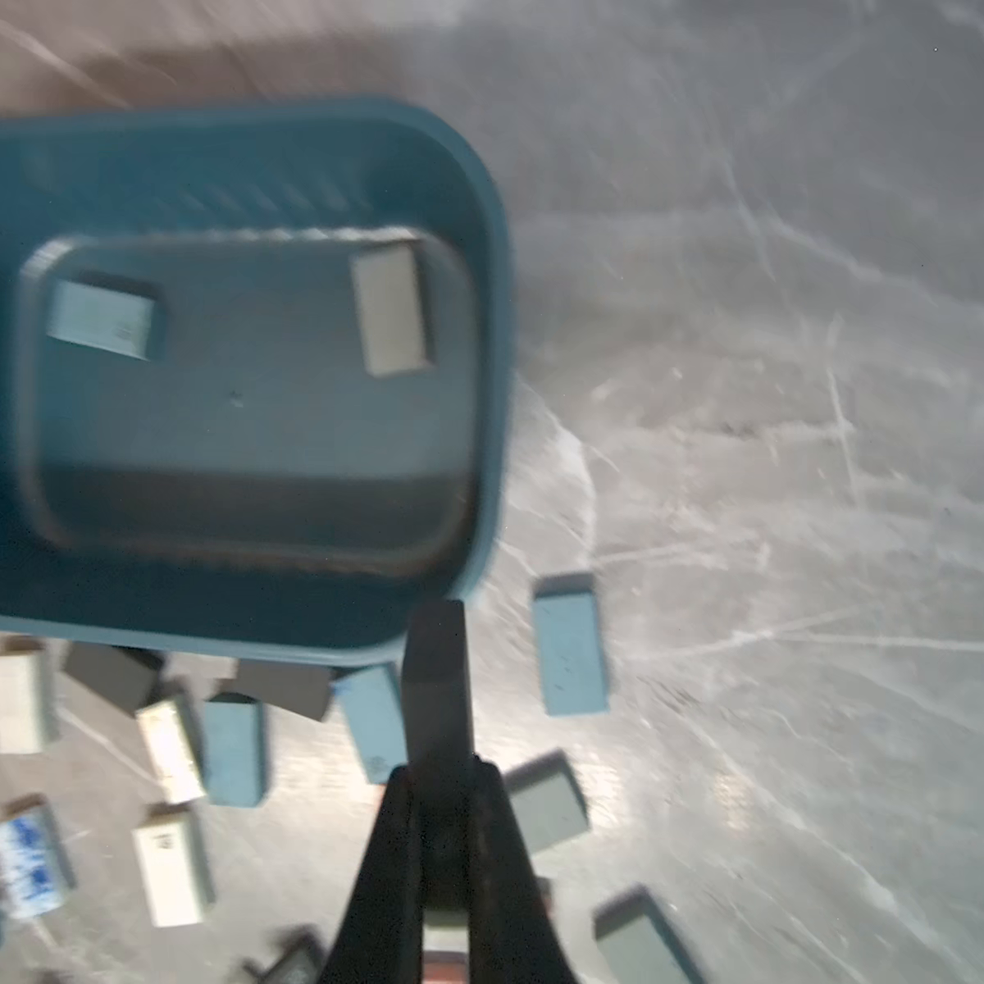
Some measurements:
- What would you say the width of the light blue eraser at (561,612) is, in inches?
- 1.0 inches
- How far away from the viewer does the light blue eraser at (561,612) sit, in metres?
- 0.219 metres
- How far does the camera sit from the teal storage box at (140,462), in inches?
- 9.9 inches
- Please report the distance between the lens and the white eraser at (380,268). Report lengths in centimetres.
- 22.1 centimetres
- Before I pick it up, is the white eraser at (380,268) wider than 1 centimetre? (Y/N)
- Y
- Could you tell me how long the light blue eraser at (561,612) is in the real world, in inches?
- 1.8 inches
